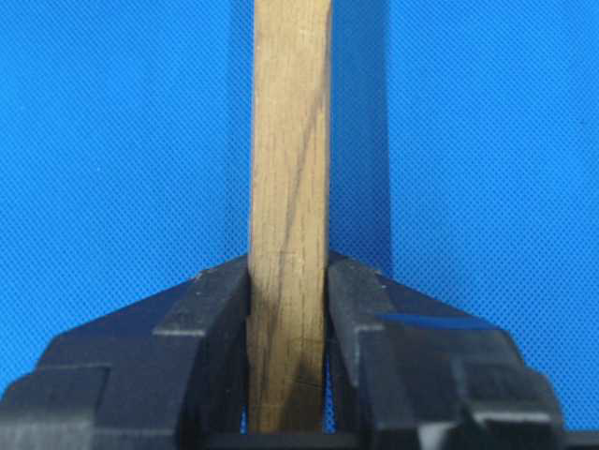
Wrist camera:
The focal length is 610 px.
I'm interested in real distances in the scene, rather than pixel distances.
Q1. Tell me the distance between point (219, 132) and point (64, 77).
A1. roughly 4.6 cm

Q2. Check: point (471, 206) nearer than 10 cm to camera?
A2. no

Q3. Could you estimate how far point (439, 49) is from the camera?
A3. roughly 16.5 cm

Q4. What is the distance between the camera and point (491, 139)?
A4. roughly 16.0 cm

Q5. From the camera's point of view, is point (64, 77) more than 10 cm away?
A5. yes

Q6. How far from the camera would you say point (198, 62) is?
A6. roughly 16.5 cm

